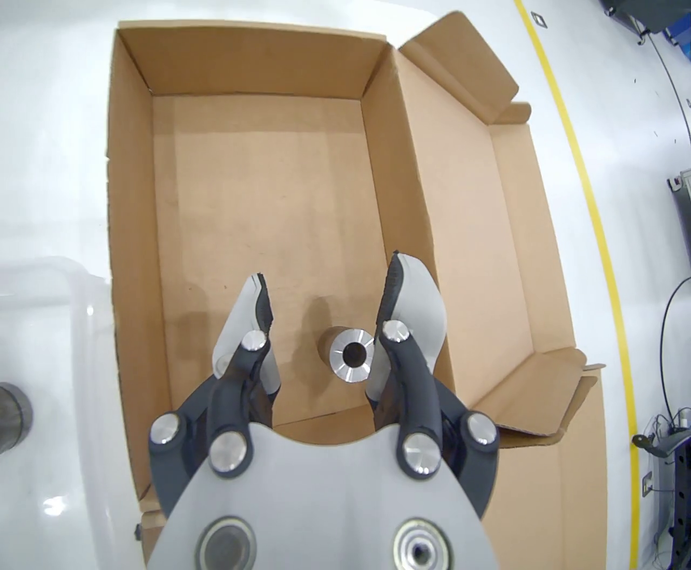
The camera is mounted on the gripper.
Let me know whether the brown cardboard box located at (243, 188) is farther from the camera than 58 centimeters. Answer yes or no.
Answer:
no
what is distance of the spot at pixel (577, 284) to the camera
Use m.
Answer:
1.189 meters
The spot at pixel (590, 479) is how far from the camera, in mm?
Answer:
282 millimeters
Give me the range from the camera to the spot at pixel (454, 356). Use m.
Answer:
0.189 meters
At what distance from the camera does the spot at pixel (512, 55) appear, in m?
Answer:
1.267 meters
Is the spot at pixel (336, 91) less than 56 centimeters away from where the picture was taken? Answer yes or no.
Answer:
yes
